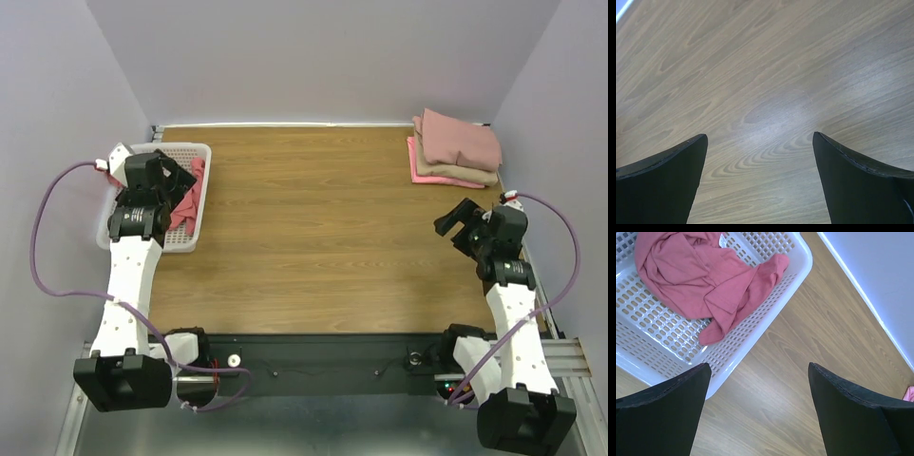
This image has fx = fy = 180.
Input: Guess how far the spot at column 903, row 329 is from the lens. Tell me briefly.
Output: 59.9 cm or so.
Input: Can you estimate how far the large coral-red cloth t-shirt at column 699, row 278 is from the spot at column 634, row 297? Tell me briefly.
Output: My estimate is 11.4 cm.
Input: what's the real distance the spot at column 903, row 329 to the spot at column 758, row 441
Tell me briefly.
Output: About 57.7 cm, straight-line.
Input: Between the spot at column 645, row 357 and the spot at column 711, row 278, how far is it? Tell me briefly.
Output: Just about 17.1 cm.
Input: Depth reading at the large coral-red cloth t-shirt at column 699, row 278? Tell me briefly.
Output: The large coral-red cloth t-shirt at column 699, row 278 sits about 31.6 cm away.
Input: What is the distance between the spot at column 658, row 377 and the spot at column 864, row 261, measured point to point? Tell me briefly.
Output: approx 56.3 cm
